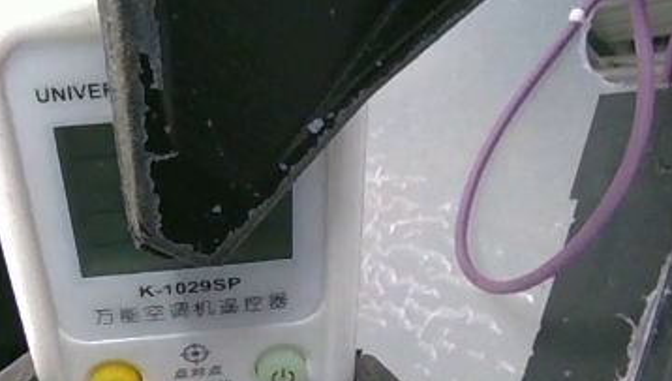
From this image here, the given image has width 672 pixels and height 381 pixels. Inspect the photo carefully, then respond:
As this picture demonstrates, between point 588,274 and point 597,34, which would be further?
point 597,34

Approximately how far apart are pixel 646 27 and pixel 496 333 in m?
0.18

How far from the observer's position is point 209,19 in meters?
0.08

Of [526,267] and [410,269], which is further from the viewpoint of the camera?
[410,269]

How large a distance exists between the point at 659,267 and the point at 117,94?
0.38m

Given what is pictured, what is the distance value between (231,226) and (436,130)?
47.3 centimetres

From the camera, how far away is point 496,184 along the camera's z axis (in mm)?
506

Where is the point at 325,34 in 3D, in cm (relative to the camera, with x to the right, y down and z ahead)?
(-0.1, -1.6, 8.6)

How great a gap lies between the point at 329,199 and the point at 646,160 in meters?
0.38

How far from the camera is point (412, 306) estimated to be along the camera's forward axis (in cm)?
50.4

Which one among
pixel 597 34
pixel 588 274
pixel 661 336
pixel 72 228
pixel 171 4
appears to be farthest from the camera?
pixel 597 34

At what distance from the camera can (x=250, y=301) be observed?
0.11m

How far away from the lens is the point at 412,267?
51.8 centimetres

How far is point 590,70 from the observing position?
499mm

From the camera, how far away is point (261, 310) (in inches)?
4.47

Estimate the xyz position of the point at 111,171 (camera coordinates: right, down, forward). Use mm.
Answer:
(-27, -2, 97)

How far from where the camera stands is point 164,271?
107 mm

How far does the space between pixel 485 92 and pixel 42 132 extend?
0.48m

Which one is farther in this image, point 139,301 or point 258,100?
point 139,301

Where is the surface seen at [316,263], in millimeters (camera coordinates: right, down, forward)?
(-3, 10, 112)

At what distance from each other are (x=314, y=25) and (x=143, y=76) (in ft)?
0.06

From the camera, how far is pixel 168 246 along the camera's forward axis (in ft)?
0.32

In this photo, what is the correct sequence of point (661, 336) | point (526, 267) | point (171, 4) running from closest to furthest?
point (171, 4), point (661, 336), point (526, 267)
